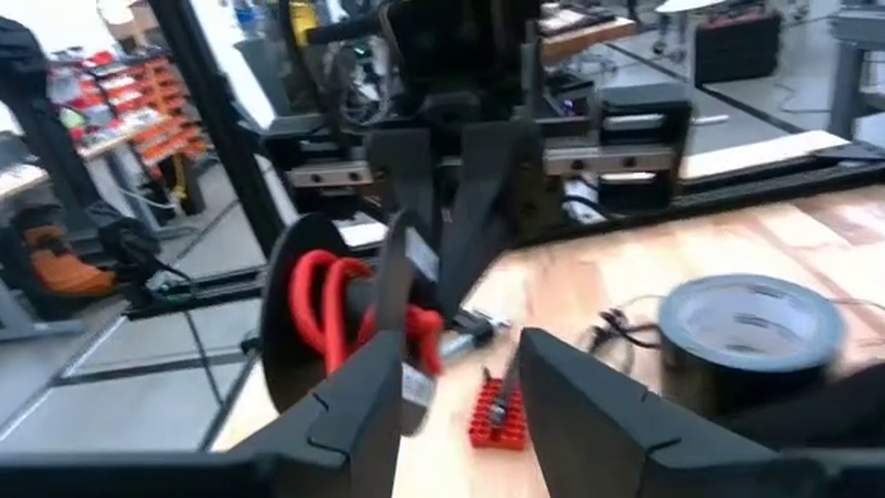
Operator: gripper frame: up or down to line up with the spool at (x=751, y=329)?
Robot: Down
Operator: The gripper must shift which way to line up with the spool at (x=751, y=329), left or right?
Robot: Right
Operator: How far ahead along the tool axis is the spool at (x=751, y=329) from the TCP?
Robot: 23.6 centimetres
